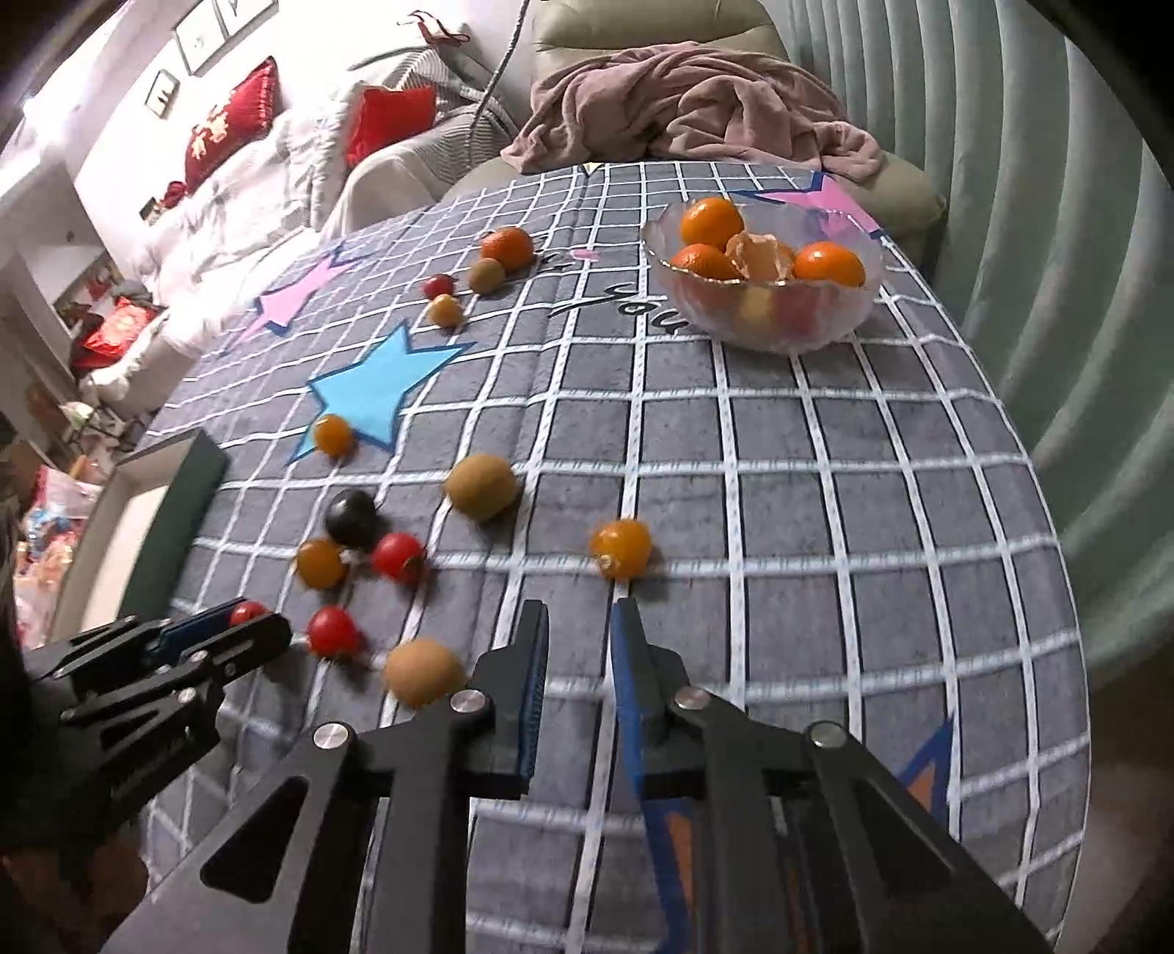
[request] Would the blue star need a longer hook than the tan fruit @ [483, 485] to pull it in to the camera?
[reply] yes
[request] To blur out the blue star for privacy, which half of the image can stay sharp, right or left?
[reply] right
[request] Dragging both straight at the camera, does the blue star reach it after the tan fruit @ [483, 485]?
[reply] yes
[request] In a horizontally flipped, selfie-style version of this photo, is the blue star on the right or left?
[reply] right
